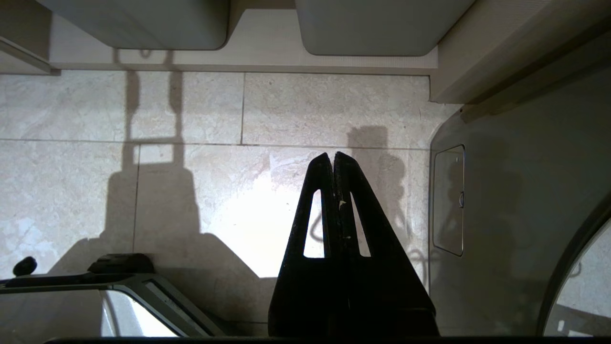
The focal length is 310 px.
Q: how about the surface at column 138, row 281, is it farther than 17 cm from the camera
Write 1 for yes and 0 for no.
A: 1
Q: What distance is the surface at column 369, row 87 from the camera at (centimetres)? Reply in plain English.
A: The estimated depth of the surface at column 369, row 87 from the camera is 58.5 cm.
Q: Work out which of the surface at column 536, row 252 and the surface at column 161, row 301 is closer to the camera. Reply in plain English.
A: Checking the surface at column 536, row 252 against the surface at column 161, row 301, the one with less depth is the surface at column 536, row 252.
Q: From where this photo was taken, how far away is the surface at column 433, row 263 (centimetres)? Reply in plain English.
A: The range from the camera to the surface at column 433, row 263 is 53.5 cm.
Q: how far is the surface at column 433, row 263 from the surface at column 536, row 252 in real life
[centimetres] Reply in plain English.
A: The segment joining the surface at column 536, row 252 and the surface at column 433, row 263 has a length of 26.7 cm.
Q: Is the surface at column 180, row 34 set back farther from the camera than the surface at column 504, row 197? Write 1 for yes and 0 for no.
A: 1
